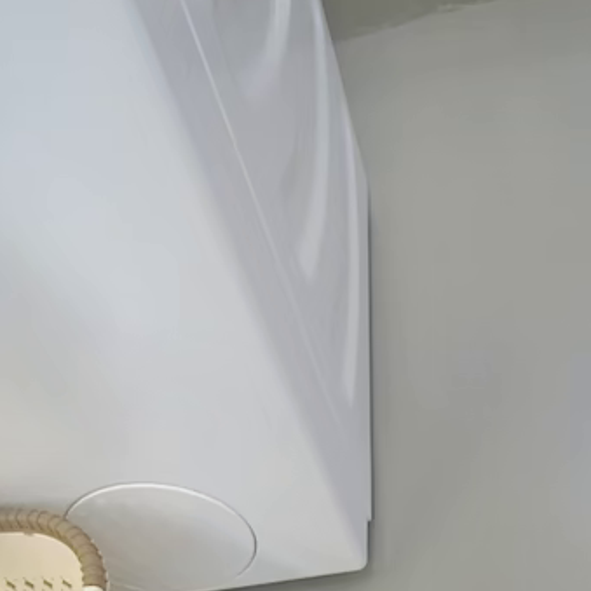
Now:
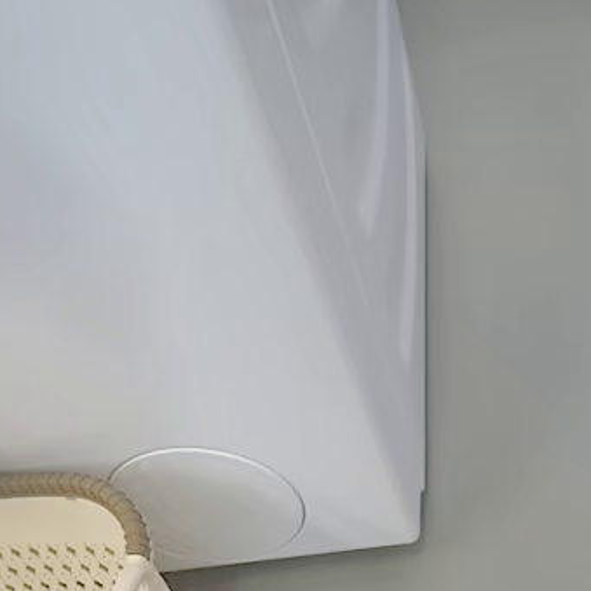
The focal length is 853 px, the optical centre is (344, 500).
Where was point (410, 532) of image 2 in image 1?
[359, 560]
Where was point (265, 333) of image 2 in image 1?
[211, 375]
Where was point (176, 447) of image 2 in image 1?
[129, 483]
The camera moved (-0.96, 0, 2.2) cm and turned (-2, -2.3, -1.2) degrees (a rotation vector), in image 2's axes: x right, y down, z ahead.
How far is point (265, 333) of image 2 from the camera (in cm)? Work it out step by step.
Match in image 1: (211, 375)
Lens distortion: small
With the camera's turn undone = (211, 375) rotated by (2, 2.3, 1.2) degrees = (248, 343)
Shift in x = 248 - 265 = -17 px
Pixels from centre = 248 - 344 = -96 px
Depth = (focal length * move right - pixels from centre * move ahead) / shift = (853 * (-0.96) - (-96) * 2.2) / (-17) = (-818.88 - (-211.2)) / (-17) = -607.68 / (-17) = 35.7 cm
